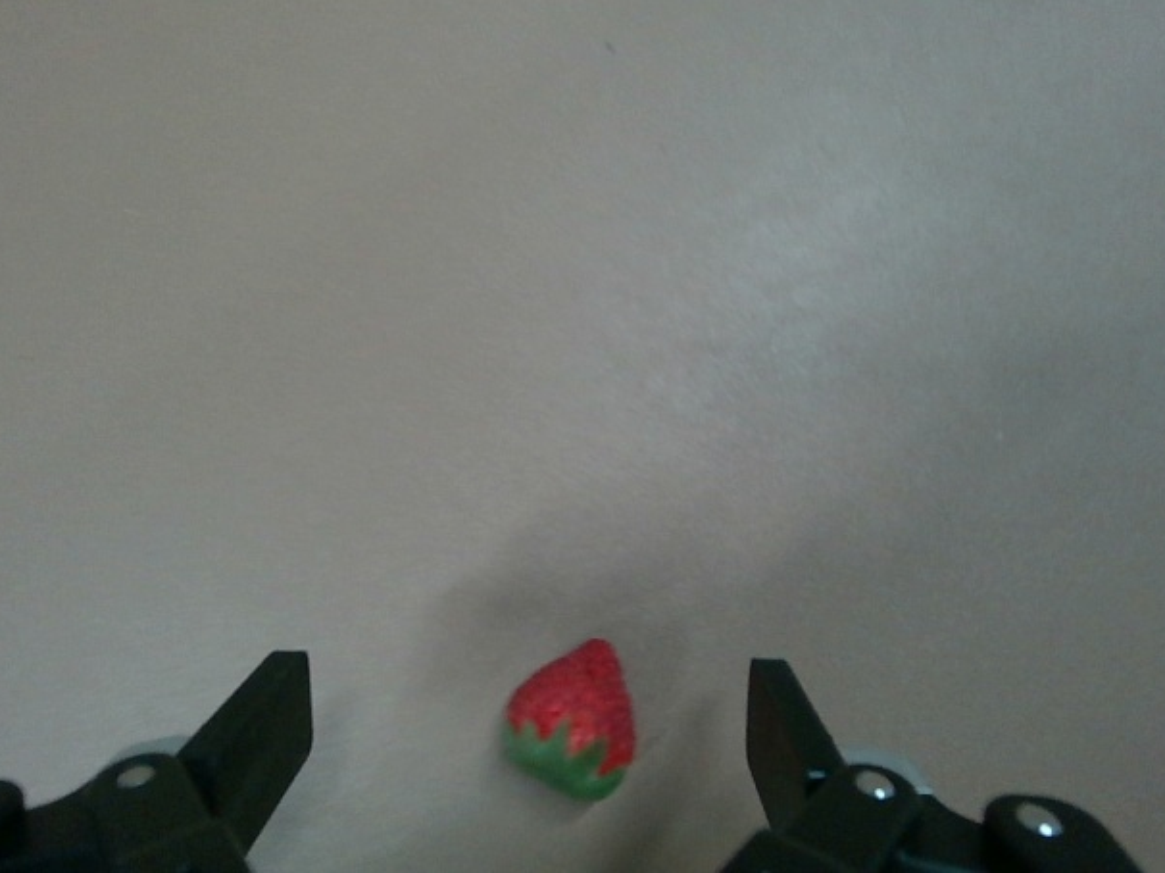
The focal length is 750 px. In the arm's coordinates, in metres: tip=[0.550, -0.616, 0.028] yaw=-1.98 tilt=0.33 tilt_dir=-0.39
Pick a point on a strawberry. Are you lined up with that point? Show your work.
Strawberry: pixel (568, 729)
Where the gripper would land: (535, 692)
Error right in the picture ~ 0.008 m
Error up in the picture ~ -0.009 m
Picture right, in the arm's axes = (cos(yaw), sin(yaw)) = (cos(-1.98), sin(-1.98)) = (-0.398, -0.917)
Picture up, in the arm's axes = (-sin(yaw), cos(yaw)) = (0.917, -0.398)
Move = error right * picture right + error up * picture up = 0.008 * (-0.398, -0.917) + (-0.009) * (0.917, -0.398) = (-0.011, -0.004) m
Target = tip + move = (0.550, -0.616) + (-0.011, -0.004) = (0.539, -0.620) m
Distance to move = sqrt((-0.011)**2 + (-0.004)**2) = 0.012 m
Lined up (within 0.02 m)? 0.012 < 0.02, so yes
